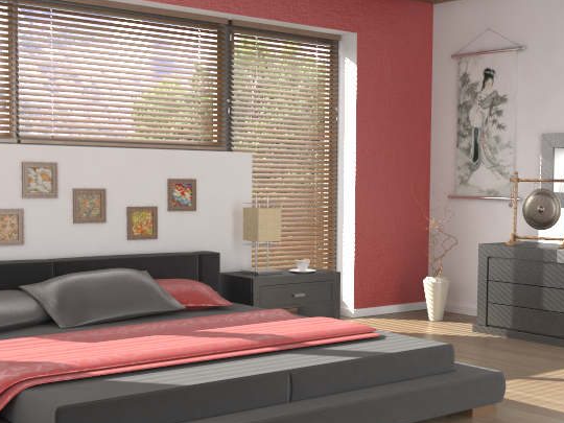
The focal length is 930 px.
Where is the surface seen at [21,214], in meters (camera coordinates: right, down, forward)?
(-1.43, 0.02, 5.24)

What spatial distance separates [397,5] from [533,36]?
1.10 metres

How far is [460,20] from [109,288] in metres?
3.72

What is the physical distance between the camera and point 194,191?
591cm

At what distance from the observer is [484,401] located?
3.96 meters

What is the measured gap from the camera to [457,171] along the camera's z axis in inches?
279

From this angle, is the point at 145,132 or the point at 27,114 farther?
the point at 145,132

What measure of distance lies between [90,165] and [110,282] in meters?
0.97

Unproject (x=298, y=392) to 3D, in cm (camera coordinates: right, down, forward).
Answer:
(6, 69, 352)

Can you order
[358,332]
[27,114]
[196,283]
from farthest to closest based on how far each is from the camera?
[27,114], [196,283], [358,332]

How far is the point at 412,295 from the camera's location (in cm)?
726

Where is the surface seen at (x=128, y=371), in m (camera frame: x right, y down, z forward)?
(-0.57, 0.60, 3.49)

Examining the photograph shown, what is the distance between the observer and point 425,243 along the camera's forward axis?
734 centimetres

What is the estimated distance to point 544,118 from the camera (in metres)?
6.44

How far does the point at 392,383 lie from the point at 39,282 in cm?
223

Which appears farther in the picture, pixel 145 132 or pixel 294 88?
pixel 294 88

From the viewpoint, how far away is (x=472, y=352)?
548 cm

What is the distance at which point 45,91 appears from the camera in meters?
5.67

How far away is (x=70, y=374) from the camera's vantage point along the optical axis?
3.34 meters

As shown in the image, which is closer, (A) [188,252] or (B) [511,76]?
(A) [188,252]

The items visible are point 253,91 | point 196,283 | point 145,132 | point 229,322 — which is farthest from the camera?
point 253,91

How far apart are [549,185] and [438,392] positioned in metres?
3.03

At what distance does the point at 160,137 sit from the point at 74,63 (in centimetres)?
71
